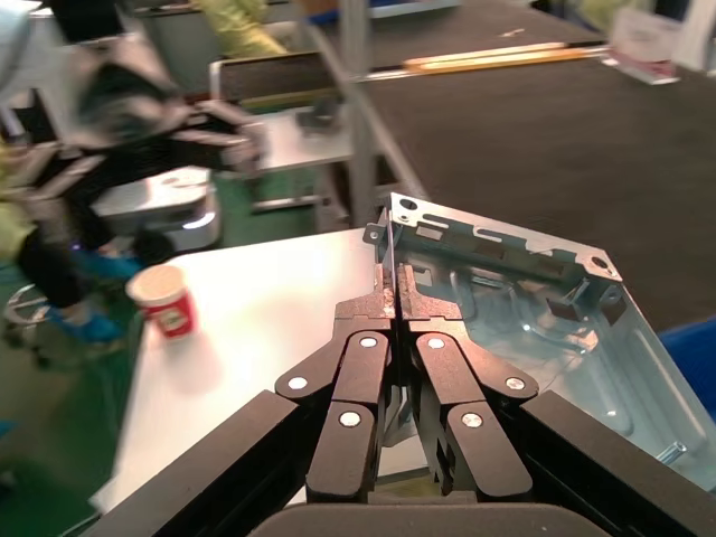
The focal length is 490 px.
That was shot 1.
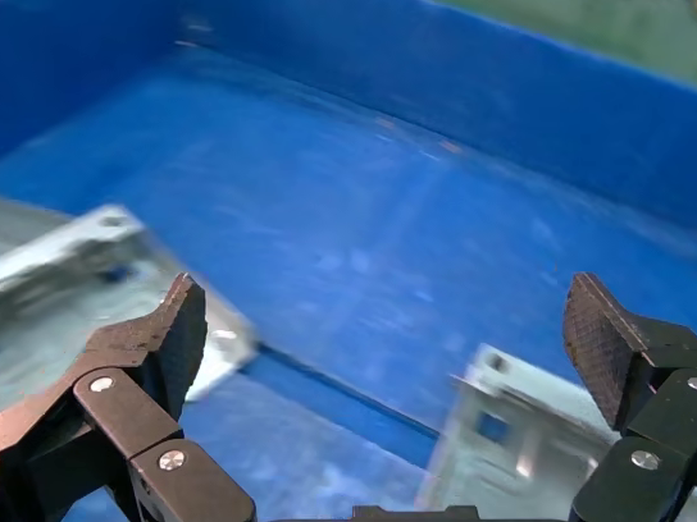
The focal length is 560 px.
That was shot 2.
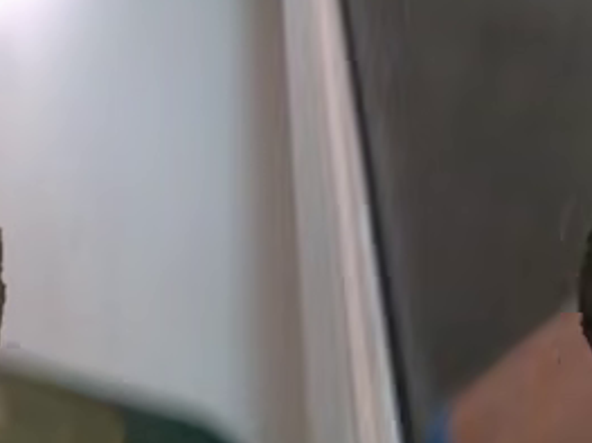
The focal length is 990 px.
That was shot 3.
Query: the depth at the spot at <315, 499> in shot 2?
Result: 235mm
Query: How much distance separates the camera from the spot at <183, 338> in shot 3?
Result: 556mm
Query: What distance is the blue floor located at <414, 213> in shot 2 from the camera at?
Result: 376mm
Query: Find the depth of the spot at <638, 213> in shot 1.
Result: 534mm
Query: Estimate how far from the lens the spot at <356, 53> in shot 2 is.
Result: 448mm
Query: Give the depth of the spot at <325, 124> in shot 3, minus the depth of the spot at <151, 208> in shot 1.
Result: -1576mm
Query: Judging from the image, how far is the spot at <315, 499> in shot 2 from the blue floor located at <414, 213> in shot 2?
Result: 202mm
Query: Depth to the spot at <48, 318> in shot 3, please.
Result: 517mm
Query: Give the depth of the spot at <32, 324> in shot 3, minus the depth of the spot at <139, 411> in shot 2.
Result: 418mm
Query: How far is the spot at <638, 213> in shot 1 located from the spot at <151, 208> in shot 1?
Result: 1848mm
